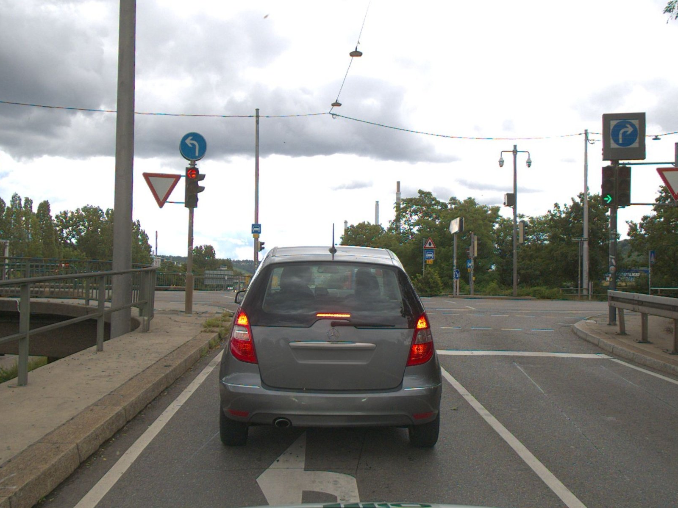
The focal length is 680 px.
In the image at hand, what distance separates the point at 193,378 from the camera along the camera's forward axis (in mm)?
8201

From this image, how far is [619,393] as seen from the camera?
7836 mm

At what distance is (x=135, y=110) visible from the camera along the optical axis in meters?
11.7

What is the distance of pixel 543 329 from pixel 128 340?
31.1 ft

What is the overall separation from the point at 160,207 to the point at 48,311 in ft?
13.2

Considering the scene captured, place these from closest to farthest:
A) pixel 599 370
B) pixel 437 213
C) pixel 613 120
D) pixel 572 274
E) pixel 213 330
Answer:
pixel 599 370, pixel 213 330, pixel 613 120, pixel 572 274, pixel 437 213

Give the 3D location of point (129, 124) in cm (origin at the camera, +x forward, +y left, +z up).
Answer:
(1154, 353, 209)

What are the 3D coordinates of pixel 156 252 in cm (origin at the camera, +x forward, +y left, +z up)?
(4056, 1081, 6)

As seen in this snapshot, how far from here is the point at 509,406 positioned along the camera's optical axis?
7.20 m

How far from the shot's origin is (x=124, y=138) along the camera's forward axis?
451 inches

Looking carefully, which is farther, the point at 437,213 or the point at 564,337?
the point at 437,213

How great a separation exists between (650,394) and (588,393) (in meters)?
0.70

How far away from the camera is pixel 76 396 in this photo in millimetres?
6198

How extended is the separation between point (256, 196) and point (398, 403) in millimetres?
41964

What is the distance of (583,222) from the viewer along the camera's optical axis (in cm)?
5005

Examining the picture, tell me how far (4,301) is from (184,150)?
5.80 meters

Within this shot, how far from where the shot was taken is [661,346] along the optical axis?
11147 mm

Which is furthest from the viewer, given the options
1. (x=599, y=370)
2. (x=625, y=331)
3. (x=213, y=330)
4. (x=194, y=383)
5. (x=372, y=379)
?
(x=625, y=331)

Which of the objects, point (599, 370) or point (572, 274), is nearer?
point (599, 370)

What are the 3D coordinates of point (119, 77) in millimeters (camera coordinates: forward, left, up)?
(11573, 3716, 2848)

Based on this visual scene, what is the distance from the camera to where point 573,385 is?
8316mm

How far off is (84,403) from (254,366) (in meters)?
1.87

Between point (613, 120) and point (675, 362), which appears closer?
point (675, 362)
